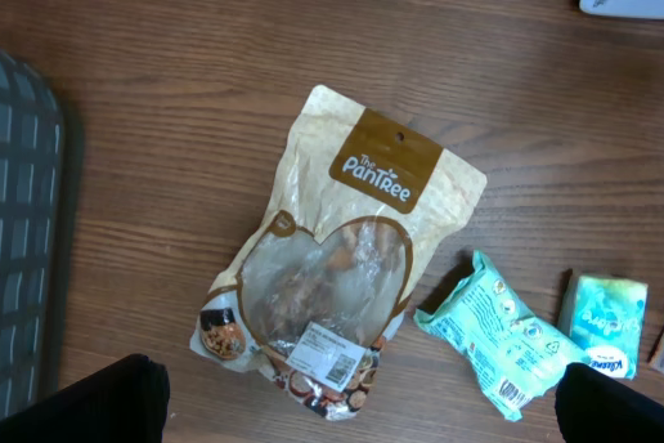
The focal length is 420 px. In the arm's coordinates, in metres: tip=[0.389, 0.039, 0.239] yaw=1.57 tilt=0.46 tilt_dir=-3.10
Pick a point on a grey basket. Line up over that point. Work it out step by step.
Grey basket: pixel (3, 115)
Where the gripper would land: (361, 278)
Gap right in the picture ≈ -0.214 m
Gap up in the picture ≈ 0.102 m
Picture right, in the arm's axes = (cos(yaw), sin(yaw)) = (cos(1.57), sin(1.57)) = (0.001, 1.000)
Picture up, in the arm's axes = (-sin(yaw), cos(yaw)) = (-1.000, 0.001)
Move = gap right × picture right + gap up × picture up = -0.214 × (0.001, 1.000) + 0.102 × (-1.000, 0.001) = (-0.102, -0.214) m
Goal = tip + move = (0.389, 0.039) + (-0.102, -0.214) = (0.287, -0.175) m
Length of the move = √((-0.102)² + (-0.214)²) = 0.237 m
Lined up before the move (within 0.02 m)? 0.237 ≥ 0.02, so no
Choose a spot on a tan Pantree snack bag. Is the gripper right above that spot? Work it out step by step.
Tan Pantree snack bag: pixel (377, 192)
Where the gripper would land: (361, 278)
Gap right in the picture ≈ 0.011 m
Gap up in the picture ≈ 0.064 m
Picture right, in the arm's axes = (cos(yaw), sin(yaw)) = (cos(1.57), sin(1.57)) = (0.001, 1.000)
Picture up, in the arm's axes = (-sin(yaw), cos(yaw)) = (-1.000, 0.001)
Move = gap right × picture right + gap up × picture up = 0.011 × (0.001, 1.000) + 0.064 × (-1.000, 0.001) = (-0.064, 0.011) m
Goal = tip + move = (0.389, 0.039) + (-0.064, 0.011) = (0.325, 0.050) m
Length of the move = √((-0.064)² + 0.011²) = 0.065 m
Lined up (within 0.02 m)? 0.065 ≥ 0.02, so no
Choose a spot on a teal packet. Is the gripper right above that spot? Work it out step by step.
Teal packet: pixel (517, 349)
Where the gripper would land: (361, 278)
Gap right in the picture ≈ 0.117 m
Gap up in the picture ≈ -0.051 m
Picture right, in the arm's axes = (cos(yaw), sin(yaw)) = (cos(1.57), sin(1.57)) = (0.001, 1.000)
Picture up, in the arm's axes = (-sin(yaw), cos(yaw)) = (-1.000, 0.001)
Move = gap right × picture right + gap up × picture up = 0.117 × (0.001, 1.000) + (-0.051) × (-1.000, 0.001) = (0.051, 0.117) m
Goal = tip + move = (0.389, 0.039) + (0.051, 0.117) = (0.440, 0.156) m
Length of the move = √(0.051² + 0.117²) = 0.128 m
Lined up (within 0.02 m)? 0.128 ≥ 0.02, so no
